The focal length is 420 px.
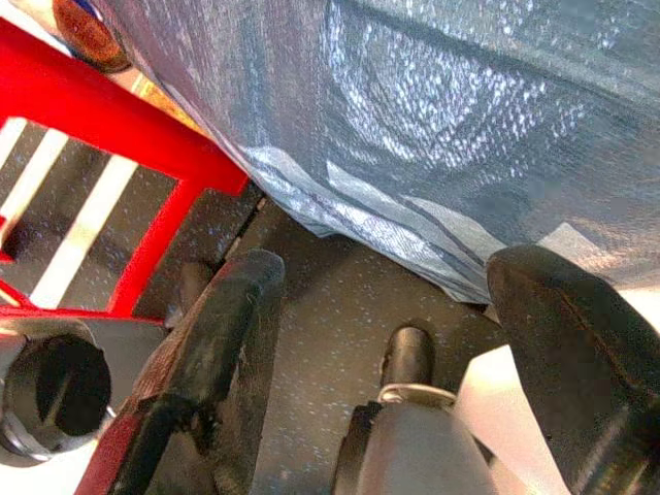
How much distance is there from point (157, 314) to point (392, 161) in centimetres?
58.5

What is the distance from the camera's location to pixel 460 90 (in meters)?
0.144

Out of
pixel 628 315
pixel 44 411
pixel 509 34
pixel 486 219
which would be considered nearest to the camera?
pixel 628 315

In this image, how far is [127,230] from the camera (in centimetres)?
68.3

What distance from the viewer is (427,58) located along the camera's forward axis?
13.9 centimetres

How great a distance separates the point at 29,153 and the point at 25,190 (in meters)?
0.064

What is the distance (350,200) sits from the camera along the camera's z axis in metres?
0.294

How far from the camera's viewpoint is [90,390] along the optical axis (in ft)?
1.094

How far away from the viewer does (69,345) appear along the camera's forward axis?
32.9cm

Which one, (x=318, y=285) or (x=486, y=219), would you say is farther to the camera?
(x=318, y=285)

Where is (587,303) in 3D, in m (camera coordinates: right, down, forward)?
(0.043, 0.010, 0.069)

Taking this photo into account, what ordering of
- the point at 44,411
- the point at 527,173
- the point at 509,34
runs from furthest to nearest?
the point at 44,411 → the point at 527,173 → the point at 509,34

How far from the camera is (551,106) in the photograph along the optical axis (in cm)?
13.2

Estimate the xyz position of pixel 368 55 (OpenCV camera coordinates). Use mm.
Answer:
(14, -68, 151)

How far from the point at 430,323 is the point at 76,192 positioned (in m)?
0.616

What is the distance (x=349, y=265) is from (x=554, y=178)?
0.478 meters

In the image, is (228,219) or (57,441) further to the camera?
(228,219)

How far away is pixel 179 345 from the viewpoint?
0.063 meters

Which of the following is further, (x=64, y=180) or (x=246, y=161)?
(x=64, y=180)

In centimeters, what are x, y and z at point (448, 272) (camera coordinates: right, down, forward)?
(9.9, 2.5, 34.8)

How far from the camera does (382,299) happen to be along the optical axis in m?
0.624

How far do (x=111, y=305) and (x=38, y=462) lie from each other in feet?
0.933

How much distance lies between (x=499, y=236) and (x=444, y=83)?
4.52 inches
